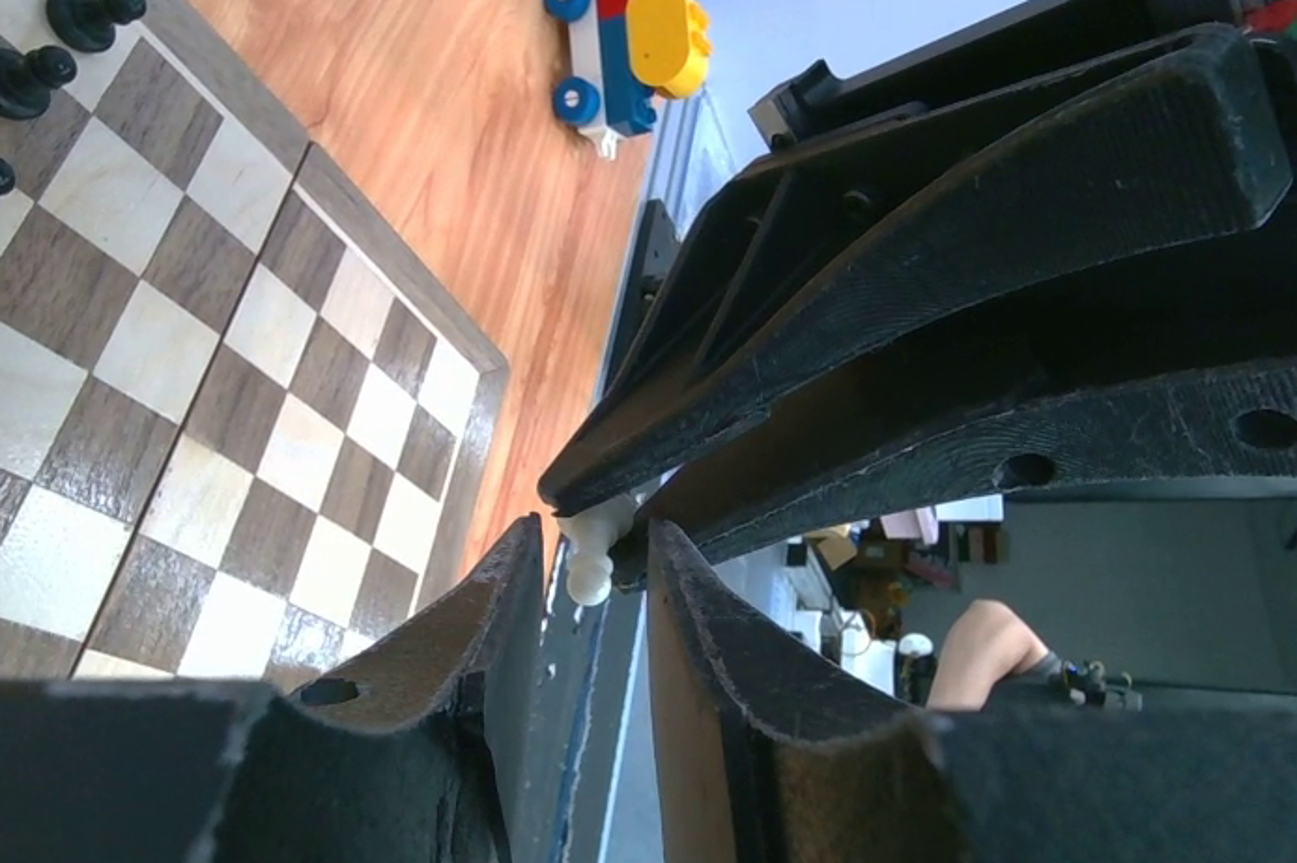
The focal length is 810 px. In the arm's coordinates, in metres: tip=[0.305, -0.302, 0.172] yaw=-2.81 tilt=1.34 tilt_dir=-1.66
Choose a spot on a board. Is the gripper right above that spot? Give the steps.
Board: pixel (139, 484)
Where the gripper would land: (139, 544)
Error right in the picture: about -0.002 m
Error up in the picture: about 0.016 m
Picture right, in the arm's axes = (cos(yaw), sin(yaw)) = (cos(-2.81), sin(-2.81)) = (-0.946, -0.326)
Picture up, in the arm's axes = (-sin(yaw), cos(yaw)) = (0.326, -0.946)
Move = error right * picture right + error up * picture up = -0.002 * (-0.946, -0.326) + 0.016 * (0.326, -0.946) = (0.007, -0.014) m
New position = tip + move = (0.305, -0.302) + (0.007, -0.014) = (0.312, -0.316) m
Distance to move = sqrt(0.007^2 + (-0.014)^2) = 0.016 m
Lined up (within 0.02 m)? 0.016 < 0.02, so yes
